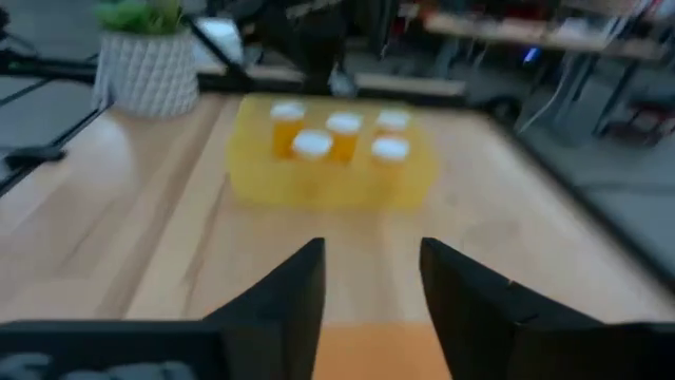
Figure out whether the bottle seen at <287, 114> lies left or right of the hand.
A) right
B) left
B

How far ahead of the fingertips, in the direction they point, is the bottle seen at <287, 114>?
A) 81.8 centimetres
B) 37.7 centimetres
B

